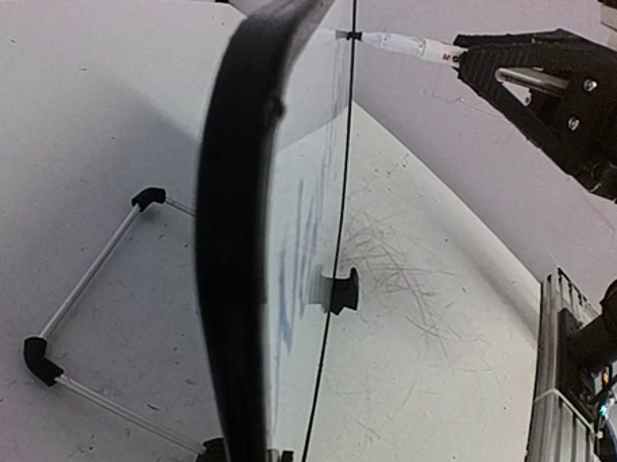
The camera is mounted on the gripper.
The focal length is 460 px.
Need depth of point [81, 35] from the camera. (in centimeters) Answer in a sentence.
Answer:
That's 41.6 centimeters.
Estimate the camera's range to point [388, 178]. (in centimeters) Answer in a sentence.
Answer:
It's 57.4 centimeters away.
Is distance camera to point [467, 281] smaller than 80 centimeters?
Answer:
yes
